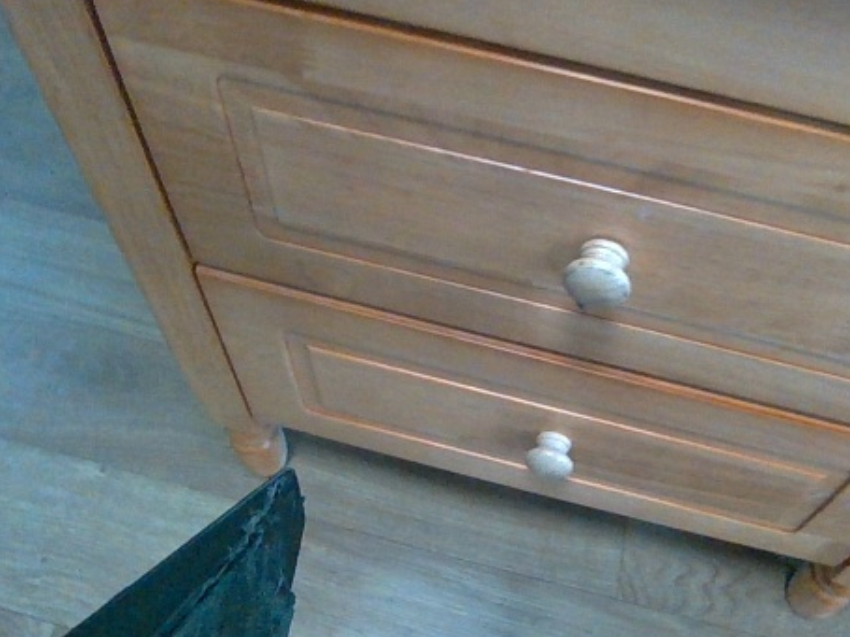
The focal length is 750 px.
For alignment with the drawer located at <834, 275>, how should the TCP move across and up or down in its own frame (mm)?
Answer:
97 right, 47 down
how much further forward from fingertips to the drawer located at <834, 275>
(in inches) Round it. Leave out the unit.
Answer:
6
